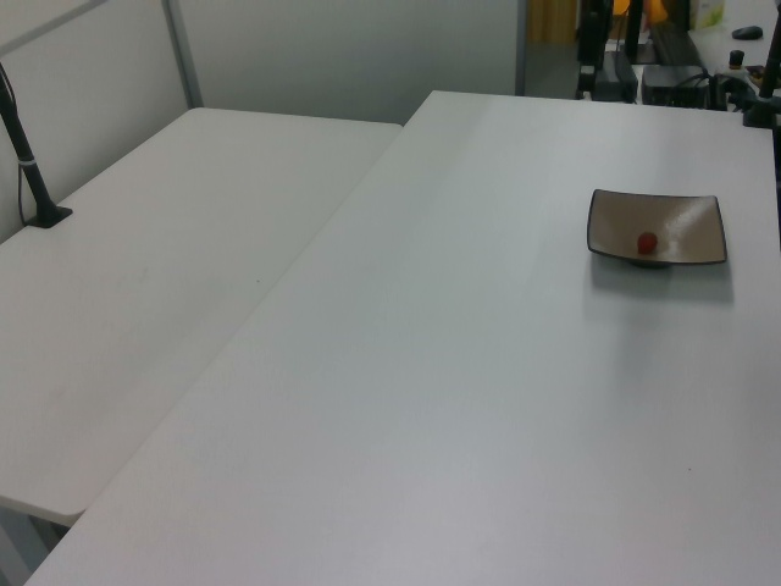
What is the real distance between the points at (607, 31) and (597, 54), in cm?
4.6
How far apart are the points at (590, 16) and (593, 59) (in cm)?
5.2
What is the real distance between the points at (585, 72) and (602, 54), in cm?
10.1
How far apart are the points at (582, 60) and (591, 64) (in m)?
0.02
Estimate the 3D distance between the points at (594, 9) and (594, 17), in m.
0.03
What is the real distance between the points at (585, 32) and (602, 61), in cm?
13.5
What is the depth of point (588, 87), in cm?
98.6
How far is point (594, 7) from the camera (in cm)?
94.7
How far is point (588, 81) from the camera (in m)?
0.98
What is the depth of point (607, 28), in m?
0.96
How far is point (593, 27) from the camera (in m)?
0.93
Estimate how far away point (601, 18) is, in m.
0.92
